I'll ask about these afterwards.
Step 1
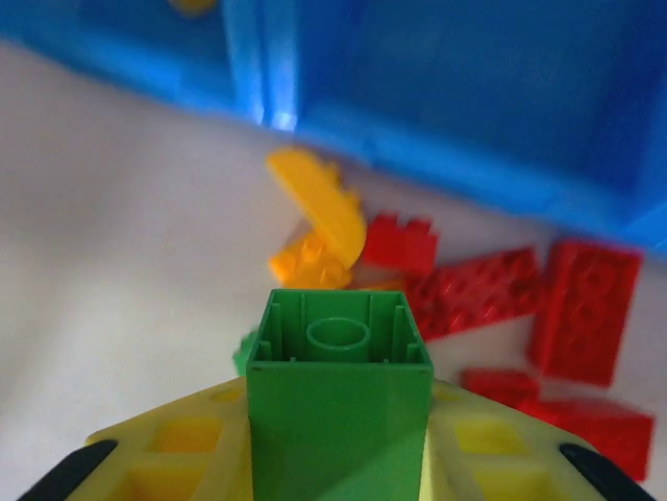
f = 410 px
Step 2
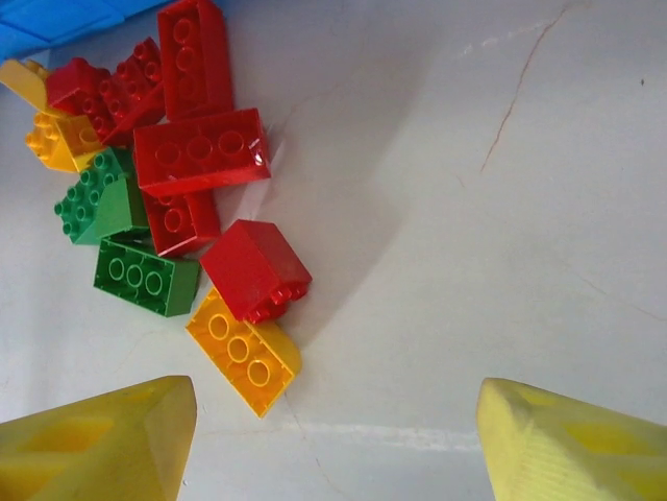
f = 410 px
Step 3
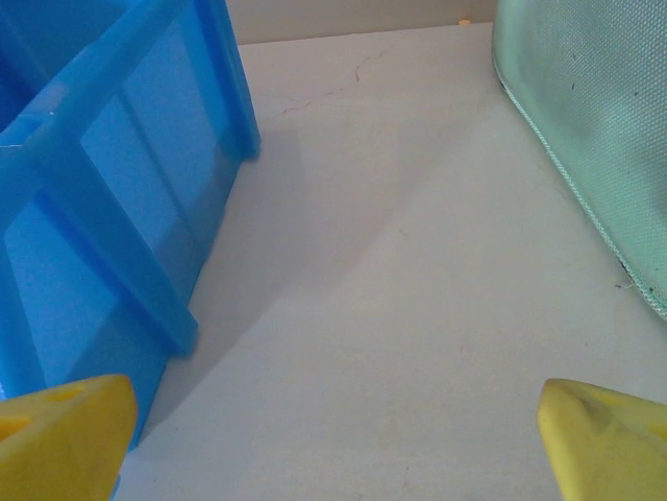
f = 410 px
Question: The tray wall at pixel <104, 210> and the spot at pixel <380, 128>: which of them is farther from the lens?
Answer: The spot at pixel <380, 128>.

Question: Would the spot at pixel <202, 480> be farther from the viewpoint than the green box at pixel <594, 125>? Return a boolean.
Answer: False

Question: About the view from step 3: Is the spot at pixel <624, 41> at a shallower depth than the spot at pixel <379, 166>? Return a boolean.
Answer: True

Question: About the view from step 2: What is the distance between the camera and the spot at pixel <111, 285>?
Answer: 248 mm.

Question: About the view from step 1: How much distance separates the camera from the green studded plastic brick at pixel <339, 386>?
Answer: 69 mm.

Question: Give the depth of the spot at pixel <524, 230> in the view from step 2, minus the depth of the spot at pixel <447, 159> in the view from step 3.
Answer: -74 mm.

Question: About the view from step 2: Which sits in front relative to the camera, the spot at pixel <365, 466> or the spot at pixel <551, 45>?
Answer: The spot at pixel <551, 45>.

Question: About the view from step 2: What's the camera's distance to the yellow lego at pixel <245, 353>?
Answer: 209 mm.

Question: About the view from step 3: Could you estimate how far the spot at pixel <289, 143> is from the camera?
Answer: 271 mm.

